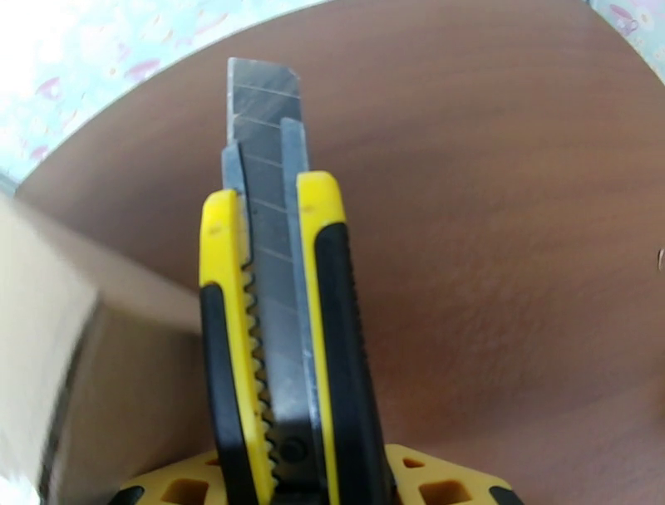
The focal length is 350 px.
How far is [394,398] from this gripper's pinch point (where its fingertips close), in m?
0.10

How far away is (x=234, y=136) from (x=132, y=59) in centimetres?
51.8

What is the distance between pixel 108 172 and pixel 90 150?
10.2 cm

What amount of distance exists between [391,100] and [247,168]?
0.22 metres

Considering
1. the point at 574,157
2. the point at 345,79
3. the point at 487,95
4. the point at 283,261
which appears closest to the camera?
the point at 283,261

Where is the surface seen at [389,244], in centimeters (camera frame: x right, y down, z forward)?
(4.1, -2.0, 20.6)

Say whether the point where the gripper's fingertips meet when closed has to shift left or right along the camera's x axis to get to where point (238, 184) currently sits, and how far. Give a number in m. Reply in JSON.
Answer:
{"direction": "left", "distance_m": 0.019}

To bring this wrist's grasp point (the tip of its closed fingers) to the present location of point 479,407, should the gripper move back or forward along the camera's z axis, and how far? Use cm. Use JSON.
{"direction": "forward", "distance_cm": 7.2}

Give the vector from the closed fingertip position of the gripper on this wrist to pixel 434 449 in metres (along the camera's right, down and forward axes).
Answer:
(0.058, 0.042, 0.072)

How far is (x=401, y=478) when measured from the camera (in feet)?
0.22

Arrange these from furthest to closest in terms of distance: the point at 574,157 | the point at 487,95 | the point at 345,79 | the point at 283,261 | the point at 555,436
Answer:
1. the point at 345,79
2. the point at 487,95
3. the point at 574,157
4. the point at 555,436
5. the point at 283,261

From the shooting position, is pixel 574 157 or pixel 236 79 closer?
pixel 236 79

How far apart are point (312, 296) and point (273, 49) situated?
36.0 cm

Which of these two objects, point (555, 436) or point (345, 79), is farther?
point (345, 79)

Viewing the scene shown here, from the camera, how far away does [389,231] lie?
0.684 ft

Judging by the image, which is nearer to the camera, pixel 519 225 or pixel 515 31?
pixel 519 225

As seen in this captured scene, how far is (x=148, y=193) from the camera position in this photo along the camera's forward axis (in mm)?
295

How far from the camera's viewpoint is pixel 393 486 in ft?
0.21

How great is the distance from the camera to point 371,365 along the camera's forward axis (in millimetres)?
187

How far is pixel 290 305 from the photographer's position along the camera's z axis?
64 mm

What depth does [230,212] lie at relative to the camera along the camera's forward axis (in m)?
0.07

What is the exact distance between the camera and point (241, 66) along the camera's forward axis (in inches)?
3.24

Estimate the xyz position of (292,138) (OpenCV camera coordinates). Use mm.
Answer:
(-6, -31, 73)

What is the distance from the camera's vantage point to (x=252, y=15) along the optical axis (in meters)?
0.37

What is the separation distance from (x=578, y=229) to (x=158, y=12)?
1.772 feet

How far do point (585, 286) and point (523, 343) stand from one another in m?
0.06

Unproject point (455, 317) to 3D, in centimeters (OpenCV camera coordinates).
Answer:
(7.4, 2.2, 18.1)
